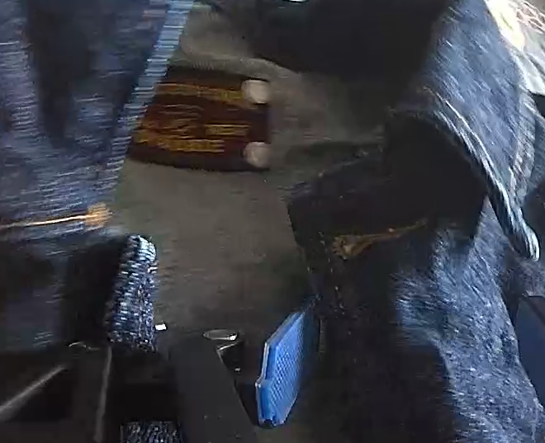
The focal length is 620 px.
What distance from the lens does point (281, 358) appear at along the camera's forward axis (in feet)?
0.347

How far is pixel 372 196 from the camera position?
13.9 cm

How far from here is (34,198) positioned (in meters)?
0.123

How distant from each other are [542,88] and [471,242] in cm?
33.5

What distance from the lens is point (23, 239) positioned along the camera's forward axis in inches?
4.73

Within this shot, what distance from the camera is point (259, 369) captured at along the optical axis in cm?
9.7

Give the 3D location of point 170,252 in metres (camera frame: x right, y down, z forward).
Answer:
(-0.026, 0.008, 0.154)

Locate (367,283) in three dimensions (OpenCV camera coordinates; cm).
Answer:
(2.0, 1.3, 13.0)

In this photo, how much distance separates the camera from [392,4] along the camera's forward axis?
0.641 feet

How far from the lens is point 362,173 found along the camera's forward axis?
141 millimetres

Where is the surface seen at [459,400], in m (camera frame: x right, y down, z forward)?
(0.035, 0.036, 0.115)

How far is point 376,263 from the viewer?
0.132 meters

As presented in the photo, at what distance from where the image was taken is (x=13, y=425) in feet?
0.259
